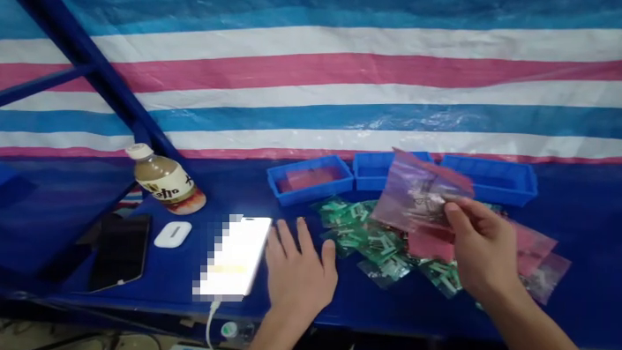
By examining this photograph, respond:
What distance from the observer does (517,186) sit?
49.0 centimetres

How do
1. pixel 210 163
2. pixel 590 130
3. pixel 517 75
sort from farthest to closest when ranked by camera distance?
pixel 210 163 → pixel 590 130 → pixel 517 75

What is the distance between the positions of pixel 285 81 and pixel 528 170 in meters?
0.491

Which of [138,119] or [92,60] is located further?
[138,119]

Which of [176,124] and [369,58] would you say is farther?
[176,124]

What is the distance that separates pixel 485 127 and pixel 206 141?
0.603m

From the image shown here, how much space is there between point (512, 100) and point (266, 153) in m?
0.523

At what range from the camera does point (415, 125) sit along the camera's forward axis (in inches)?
22.73

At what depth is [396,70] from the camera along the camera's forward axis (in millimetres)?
483

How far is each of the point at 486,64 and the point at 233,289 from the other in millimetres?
582

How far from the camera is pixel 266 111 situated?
23.26 inches

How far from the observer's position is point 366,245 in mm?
422

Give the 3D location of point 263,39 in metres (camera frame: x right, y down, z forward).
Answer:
(-0.080, -0.302, 0.466)

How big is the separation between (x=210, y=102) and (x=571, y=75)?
2.126ft

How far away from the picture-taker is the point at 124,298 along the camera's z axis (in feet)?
1.405

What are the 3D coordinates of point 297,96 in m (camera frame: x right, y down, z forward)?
(-0.026, -0.211, 0.561)

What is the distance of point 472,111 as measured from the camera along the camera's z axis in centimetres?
53.7

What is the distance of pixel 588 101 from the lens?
0.460m

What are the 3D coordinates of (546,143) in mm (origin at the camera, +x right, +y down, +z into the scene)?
(471, -84, 526)

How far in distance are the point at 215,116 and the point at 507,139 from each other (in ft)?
2.014

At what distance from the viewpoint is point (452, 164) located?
0.514 metres

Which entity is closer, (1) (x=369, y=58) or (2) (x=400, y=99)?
(1) (x=369, y=58)

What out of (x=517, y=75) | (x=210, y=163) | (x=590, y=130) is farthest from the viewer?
(x=210, y=163)
